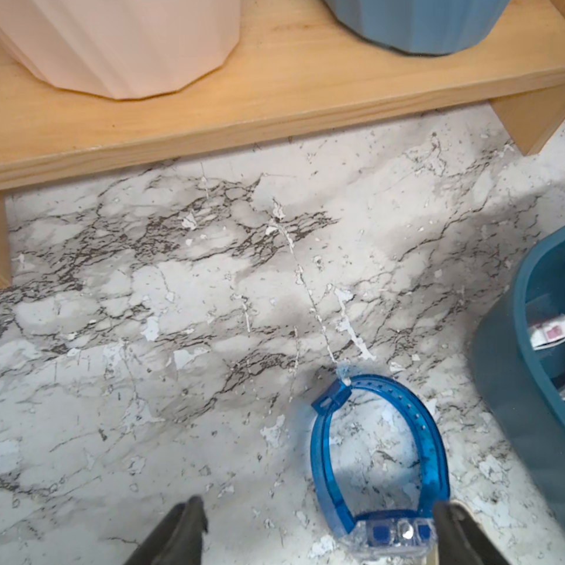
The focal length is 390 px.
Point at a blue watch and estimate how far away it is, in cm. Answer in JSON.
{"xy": [389, 532], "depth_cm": 15.7}
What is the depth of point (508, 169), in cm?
28.7
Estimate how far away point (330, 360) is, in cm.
21.8
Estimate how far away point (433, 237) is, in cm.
25.7
